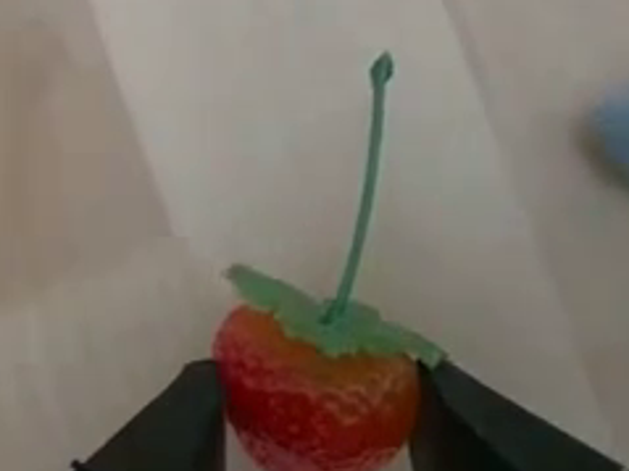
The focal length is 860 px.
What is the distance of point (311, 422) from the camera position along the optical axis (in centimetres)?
9.2

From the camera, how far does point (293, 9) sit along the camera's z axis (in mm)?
108

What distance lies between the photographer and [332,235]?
0.108 m

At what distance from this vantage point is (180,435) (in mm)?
81

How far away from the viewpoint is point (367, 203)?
0.108m

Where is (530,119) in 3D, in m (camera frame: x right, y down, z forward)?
(0.026, -0.014, 0.109)

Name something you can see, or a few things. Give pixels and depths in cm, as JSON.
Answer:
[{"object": "small red strawberry", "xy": [317, 398], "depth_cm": 9.2}]

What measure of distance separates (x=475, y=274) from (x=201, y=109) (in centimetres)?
4.0

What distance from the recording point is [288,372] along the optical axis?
94 millimetres

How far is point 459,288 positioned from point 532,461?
0.110ft

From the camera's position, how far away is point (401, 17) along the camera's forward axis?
109 millimetres

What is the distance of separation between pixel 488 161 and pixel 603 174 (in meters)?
0.014

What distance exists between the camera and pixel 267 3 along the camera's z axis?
0.108 meters

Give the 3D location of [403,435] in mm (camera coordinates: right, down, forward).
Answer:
(10, 23, 97)
